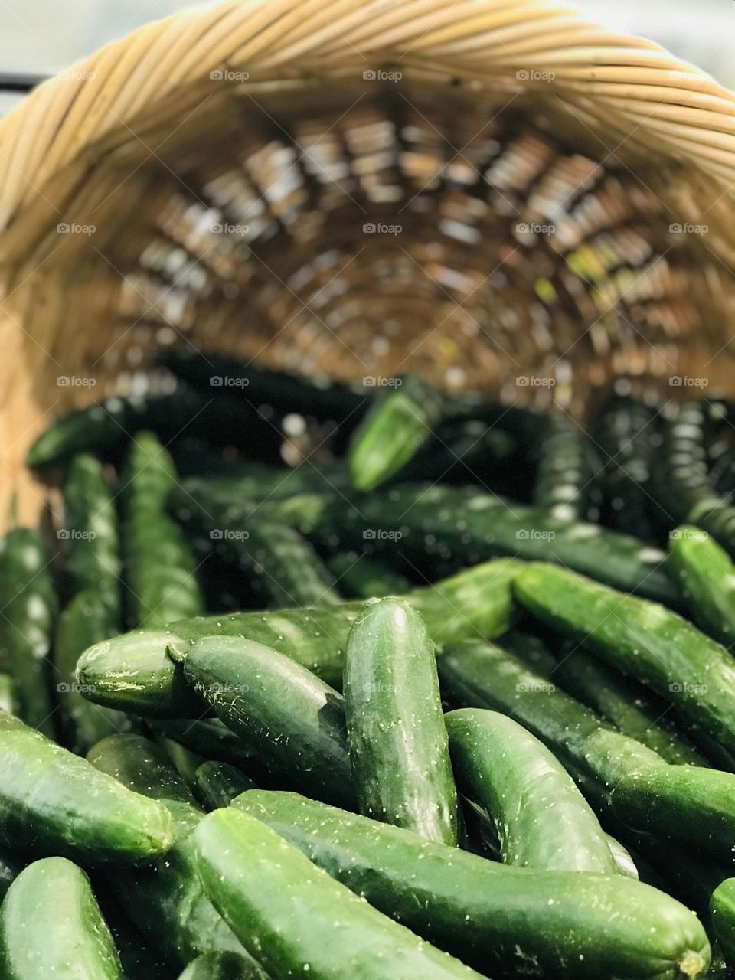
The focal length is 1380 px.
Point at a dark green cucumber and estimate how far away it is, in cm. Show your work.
Position in the image: (289, 634)
Opposite edges: (81, 681), (508, 591)
Span in pixels = sqrt((508 - 81)**2 + (681 - 591)**2) = 436 px
Actual span ~ 18.5 cm
Depth = focal length * actual span / span in pixels = 1380 * 18.5 / 436 = 58.6 cm
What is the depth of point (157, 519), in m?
0.770
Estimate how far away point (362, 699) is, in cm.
51.9
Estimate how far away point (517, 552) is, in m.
0.720
